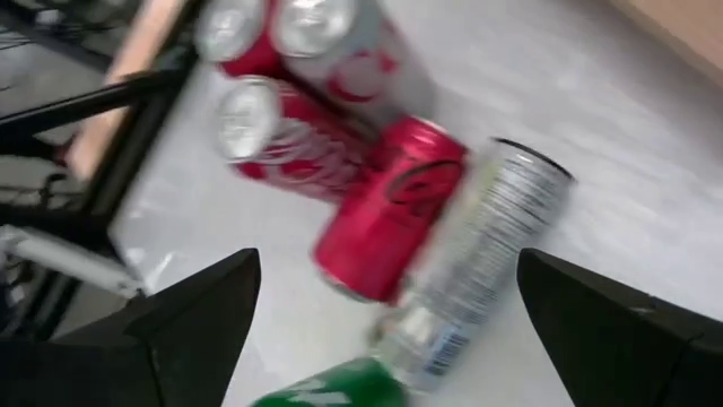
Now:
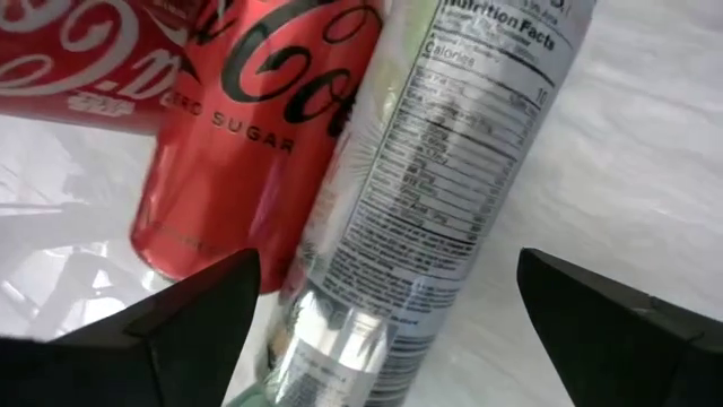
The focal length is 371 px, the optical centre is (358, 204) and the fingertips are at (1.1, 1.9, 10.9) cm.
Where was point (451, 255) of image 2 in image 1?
[484, 296]
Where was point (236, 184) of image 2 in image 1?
[379, 241]
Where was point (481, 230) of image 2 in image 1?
[501, 286]
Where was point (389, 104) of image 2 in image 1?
[464, 219]
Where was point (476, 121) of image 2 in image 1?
[504, 235]
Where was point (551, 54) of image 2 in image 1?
[546, 212]
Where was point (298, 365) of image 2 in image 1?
[397, 340]
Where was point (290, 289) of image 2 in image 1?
[396, 300]
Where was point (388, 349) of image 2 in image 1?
[447, 340]
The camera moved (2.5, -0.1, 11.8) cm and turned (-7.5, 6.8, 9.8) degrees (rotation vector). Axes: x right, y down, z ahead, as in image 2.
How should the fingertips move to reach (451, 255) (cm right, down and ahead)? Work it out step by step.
In image 1: (484, 296)
Lens distortion: small
With the camera's turn undone = (484, 296) rotated by (7.5, -6.8, -9.8) degrees = (444, 226)
Disparity in y = 226 − 255 = -29 px
Pixels from centre = 226 − 204 = 22 px
Depth = (focal length × move down − pixels from centre × move ahead) / disparity = (371 × (-0.1) − 22 × 11.8) / (-29) = (-37.1 − 259.6) / (-29) = -296.7 / (-29) = 10.2 cm
Right of the camera = (x − centre x) × depth / focal length = (451 − 358) × 10.2 / 371 = 2.6 cm
Down from the camera = (y − centre y) × depth / focal length = (255 − 204) × 10.2 / 371 = 1.4 cm
Offset = (right, down, depth) − fingertips = (2.6, 1.4, 10.2) − (1.1, 1.9, 10.9) = (1.5, -0.5, -0.7) cm
Would the fingertips close on that exact spot? yes
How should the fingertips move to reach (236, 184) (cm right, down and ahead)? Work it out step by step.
In image 1: (379, 241)
Lens distortion: small
With the camera's turn undone = (379, 241) rotated by (7.5, -6.8, -9.8) degrees = (337, 192)
Disparity in x = 337 − 236 = 101 px
Pixels from centre = 337 − 358 = -21 px
Depth = (focal length × move right − pixels from centre × move ahead) / disparity = (371 × 2.5 − (-21) × 11.8) / 101 = (927.5 − (-247.8)) / 101 = 1175.3 / 101 = 11.6 cm
Right of the camera = (x − centre x) × depth / focal length = (236 − 358) × 11.6 / 371 = -3.8 cm
Down from the camera = (y − centre y) × depth / focal length = (184 − 204) × 11.6 / 371 = -0.6 cm
Offset = (right, down, depth) − fingertips = (-3.8, -0.6, 11.6) − (1.1, 1.9, 10.9) = (-4.9, -2.5, 0.7) cm
Would the fingertips close on that exact spot? no
